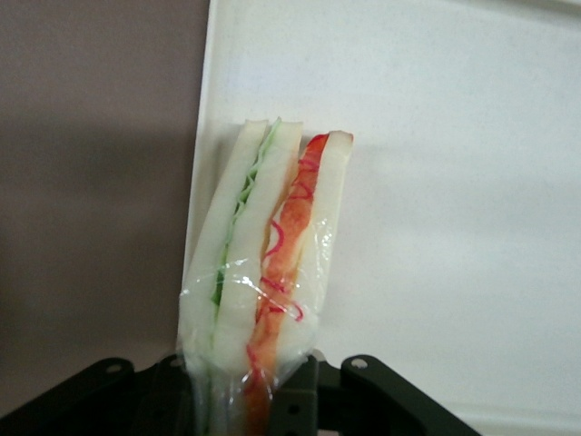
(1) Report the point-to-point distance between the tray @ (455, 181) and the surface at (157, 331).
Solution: 20cm
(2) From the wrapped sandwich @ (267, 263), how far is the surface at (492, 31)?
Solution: 17cm
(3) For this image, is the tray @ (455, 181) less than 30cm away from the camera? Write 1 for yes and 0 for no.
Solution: 1
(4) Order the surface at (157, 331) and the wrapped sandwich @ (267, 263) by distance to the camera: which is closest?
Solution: the wrapped sandwich @ (267, 263)
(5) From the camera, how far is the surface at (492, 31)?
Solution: 18cm
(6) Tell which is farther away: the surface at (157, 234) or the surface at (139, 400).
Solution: the surface at (157, 234)
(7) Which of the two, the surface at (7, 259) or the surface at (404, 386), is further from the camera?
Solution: the surface at (7, 259)
